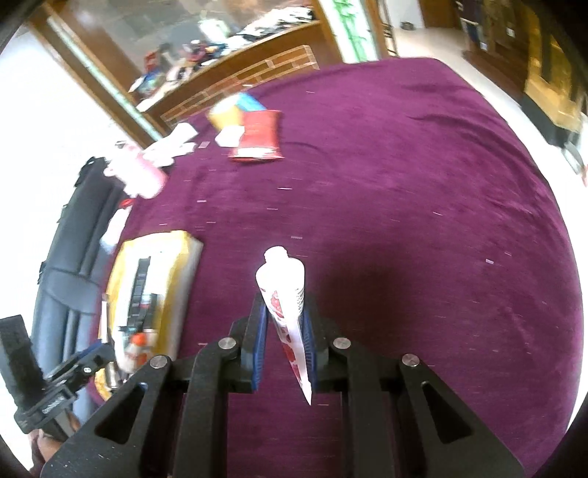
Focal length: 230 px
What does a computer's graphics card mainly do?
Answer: Renders images for display
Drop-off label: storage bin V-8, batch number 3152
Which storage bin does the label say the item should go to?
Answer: The label says the item should go to storage bin V-8.
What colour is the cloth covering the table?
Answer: Dark purple
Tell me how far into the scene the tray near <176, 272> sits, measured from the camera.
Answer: 27.1 cm.
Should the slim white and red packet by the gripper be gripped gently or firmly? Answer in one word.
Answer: Gently
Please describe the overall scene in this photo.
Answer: A cloth-covered table fills most of the view, with a black gripper reaching in from the bottom and a white and red packet near its fingertips. An open box of assorted items sits on the left, and a few more packets and a pink item lie towards the far left side. Beyond the table are a black chair, wooden furniture with things on top, and a pale floor.
